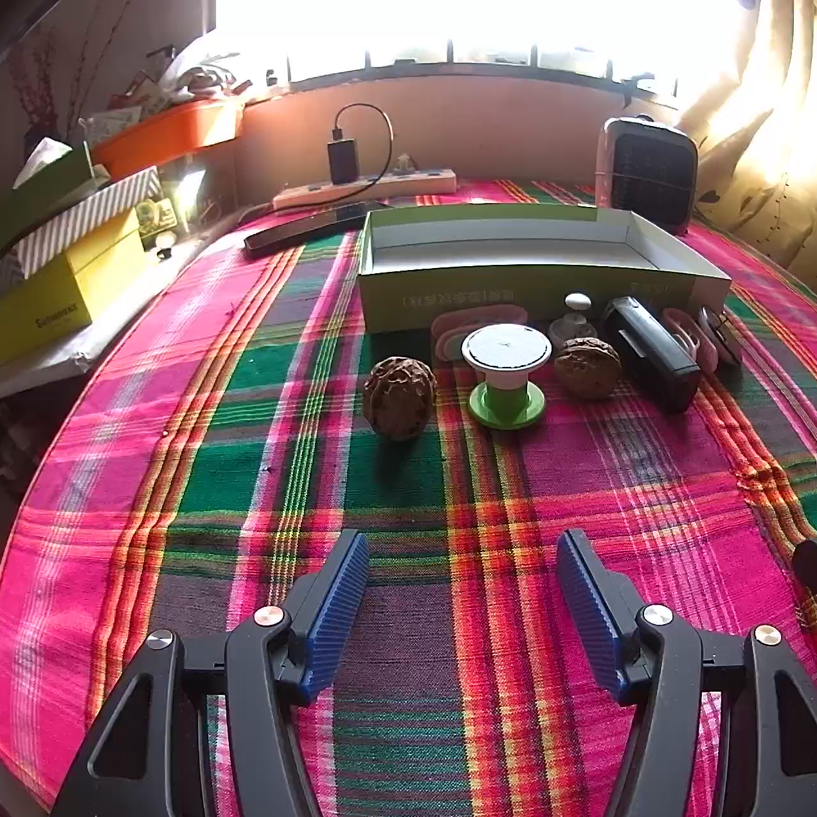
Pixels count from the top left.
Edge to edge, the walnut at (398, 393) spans three centimetres.
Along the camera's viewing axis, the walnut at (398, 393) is fourteen centimetres out.
